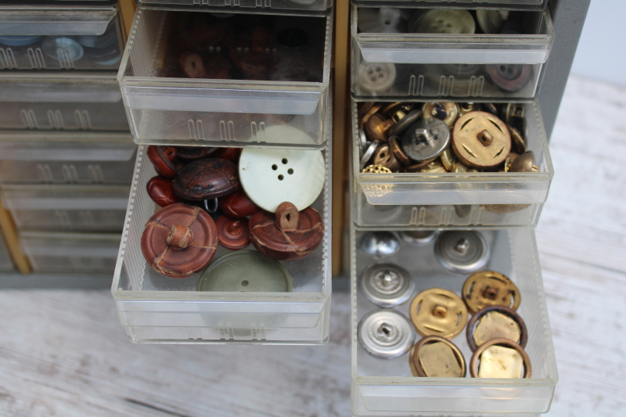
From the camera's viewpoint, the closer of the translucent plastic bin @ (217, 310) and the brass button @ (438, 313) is the translucent plastic bin.
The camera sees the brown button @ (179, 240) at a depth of 25.6 centimeters.
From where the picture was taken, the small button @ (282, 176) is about 27.5 centimeters away.
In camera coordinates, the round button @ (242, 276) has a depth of 27.4 centimeters.
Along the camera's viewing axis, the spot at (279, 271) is 27.6 centimeters out.
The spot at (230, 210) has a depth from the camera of 27.5 centimeters.
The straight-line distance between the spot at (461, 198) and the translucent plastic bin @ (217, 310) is 7.4 centimeters.
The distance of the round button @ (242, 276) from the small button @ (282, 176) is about 3.1 centimeters.
